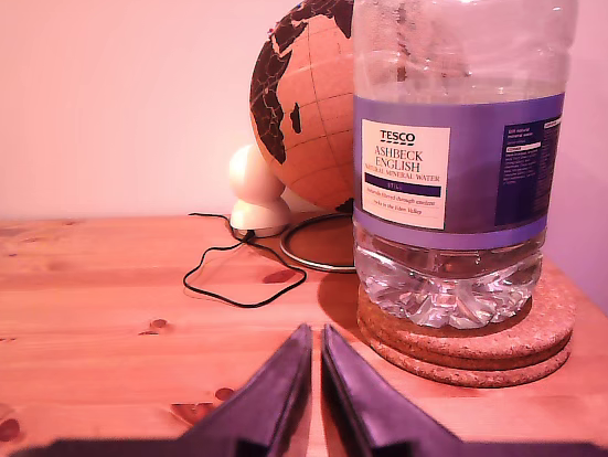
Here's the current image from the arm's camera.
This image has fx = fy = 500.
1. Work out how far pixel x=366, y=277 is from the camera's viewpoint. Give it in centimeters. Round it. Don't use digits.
Forty-one centimetres
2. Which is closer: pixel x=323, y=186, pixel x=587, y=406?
Pixel x=587, y=406
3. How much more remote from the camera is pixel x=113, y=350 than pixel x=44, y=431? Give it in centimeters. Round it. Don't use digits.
Nine centimetres
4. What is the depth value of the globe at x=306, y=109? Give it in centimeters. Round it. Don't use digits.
Forty-four centimetres
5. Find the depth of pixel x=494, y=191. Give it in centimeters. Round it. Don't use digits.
Thirty-four centimetres
